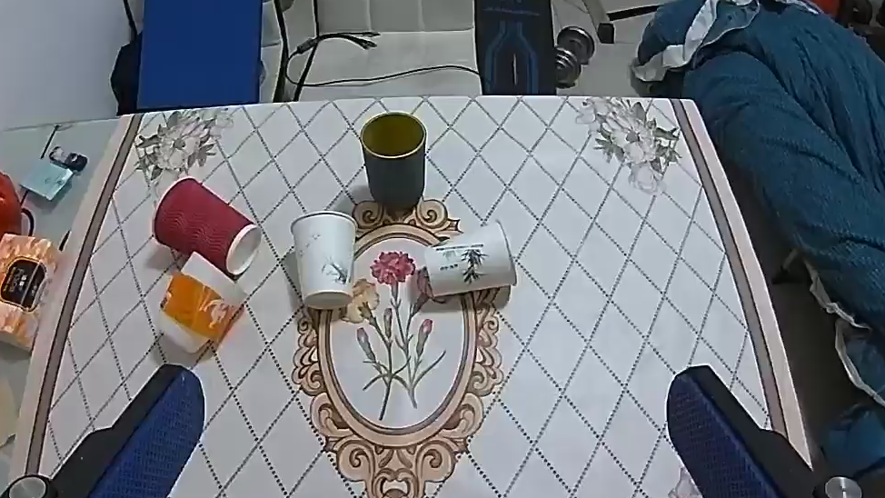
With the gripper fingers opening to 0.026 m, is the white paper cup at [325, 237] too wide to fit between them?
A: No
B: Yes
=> B
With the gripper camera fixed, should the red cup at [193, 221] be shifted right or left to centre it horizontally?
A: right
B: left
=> A
